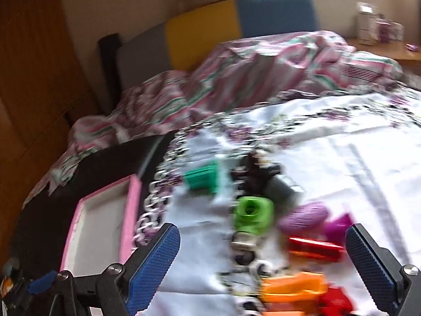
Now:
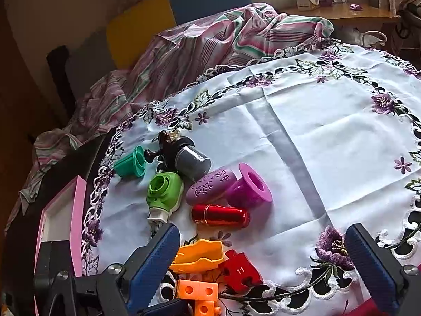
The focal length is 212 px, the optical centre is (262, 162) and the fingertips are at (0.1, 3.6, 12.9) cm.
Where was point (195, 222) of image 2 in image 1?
[288, 252]
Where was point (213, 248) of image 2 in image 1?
[311, 280]
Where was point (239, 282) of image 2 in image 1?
[335, 313]
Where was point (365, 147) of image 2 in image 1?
out of view
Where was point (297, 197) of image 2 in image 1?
[383, 237]
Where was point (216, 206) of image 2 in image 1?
[314, 239]
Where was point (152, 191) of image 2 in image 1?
[243, 215]
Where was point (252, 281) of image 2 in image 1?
[345, 311]
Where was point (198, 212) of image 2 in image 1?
[295, 244]
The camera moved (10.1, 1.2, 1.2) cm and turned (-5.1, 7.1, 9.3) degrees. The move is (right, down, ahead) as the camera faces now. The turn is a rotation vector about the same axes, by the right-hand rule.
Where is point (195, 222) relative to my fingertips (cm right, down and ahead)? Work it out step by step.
In image 1: (288, 252)
Lens distortion: too large to triangulate
Depth ≈ 24.1 cm
Right of the camera ≈ -8.1 cm
Down from the camera ≈ 7.3 cm
From the fingertips = (right, down, depth) - fingertips = (-8.1, 7.3, 24.1) - (0.1, 3.6, 12.9) = (-8.2, 3.7, 11.2) cm
Would closing now pinch that exact spot? no
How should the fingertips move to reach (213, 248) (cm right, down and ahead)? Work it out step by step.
In image 1: (311, 280)
Lens distortion: too large to triangulate
Depth ≈ 21.2 cm
Right of the camera ≈ -5.3 cm
Down from the camera ≈ 9.3 cm
From the fingertips = (right, down, depth) - fingertips = (-5.3, 9.3, 21.2) - (0.1, 3.6, 12.9) = (-5.4, 5.7, 8.3) cm
Would closing now pinch that exact spot? no
